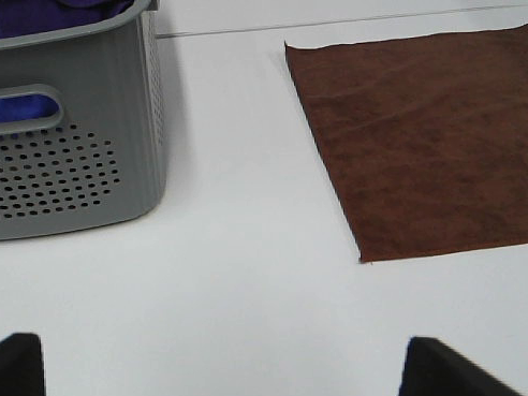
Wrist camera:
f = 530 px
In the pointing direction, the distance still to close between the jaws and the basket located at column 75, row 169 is 12.2 inches.
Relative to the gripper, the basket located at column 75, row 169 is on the left.
